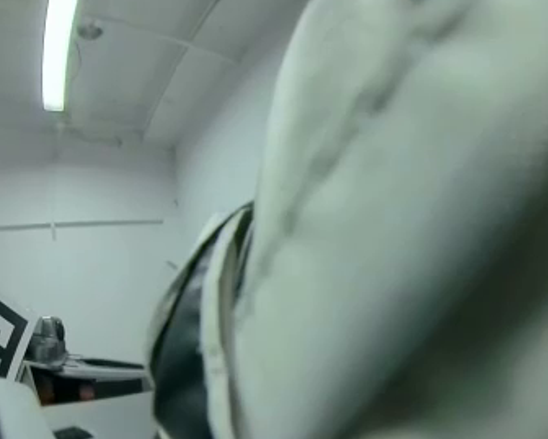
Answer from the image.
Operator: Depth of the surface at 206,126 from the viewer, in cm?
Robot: 277.9 cm
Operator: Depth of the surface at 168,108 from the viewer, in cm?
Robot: 292.7 cm
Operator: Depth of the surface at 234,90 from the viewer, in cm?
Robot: 232.3 cm
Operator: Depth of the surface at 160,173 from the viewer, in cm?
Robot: 348.1 cm
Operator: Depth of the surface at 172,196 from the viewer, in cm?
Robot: 348.3 cm
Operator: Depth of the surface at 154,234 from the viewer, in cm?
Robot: 321.8 cm
